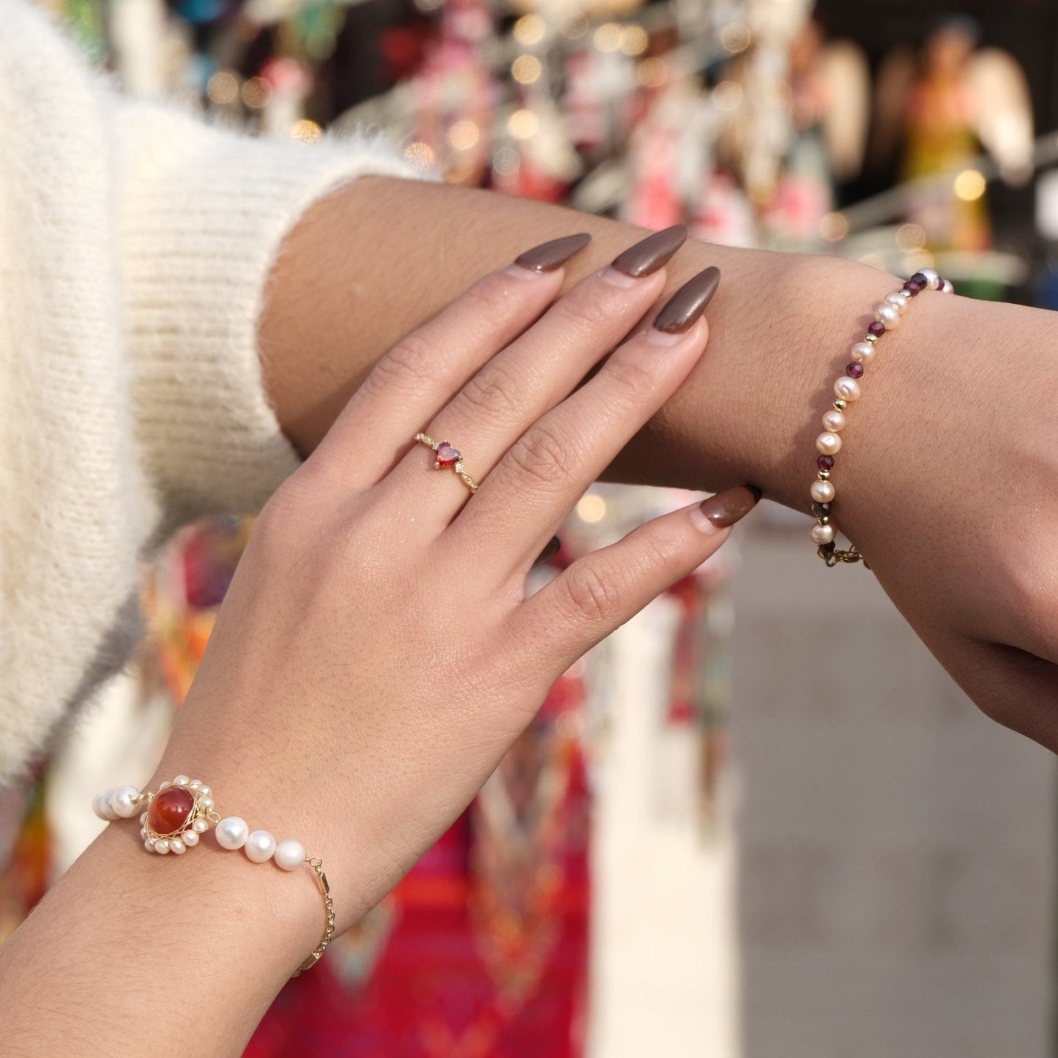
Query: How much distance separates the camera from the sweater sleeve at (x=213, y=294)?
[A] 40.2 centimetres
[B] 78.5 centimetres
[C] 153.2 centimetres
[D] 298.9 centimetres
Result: A
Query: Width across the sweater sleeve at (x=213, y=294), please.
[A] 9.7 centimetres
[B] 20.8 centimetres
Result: A
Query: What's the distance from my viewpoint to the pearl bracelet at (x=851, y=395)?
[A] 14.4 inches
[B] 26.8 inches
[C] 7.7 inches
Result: A
